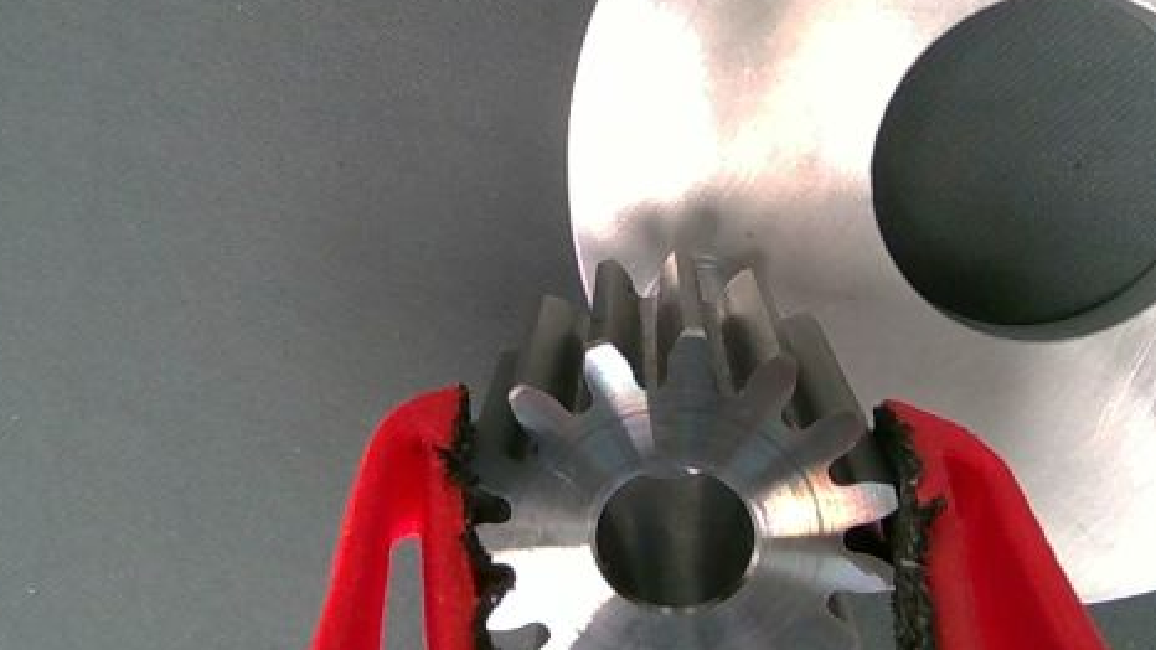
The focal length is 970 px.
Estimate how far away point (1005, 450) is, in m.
0.14
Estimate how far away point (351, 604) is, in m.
0.07
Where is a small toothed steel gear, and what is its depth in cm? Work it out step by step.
Location: (675, 452)
Endpoints: (503, 498), (887, 483)
Size in the image = √((887 − 503)² + (498 − 483)²) = 384 px
Real size ≈ 3.5 cm
Depth = focal length × real size / size in the image = 970 × 3.5 / 384 = 8.8 cm
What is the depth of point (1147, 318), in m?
0.14
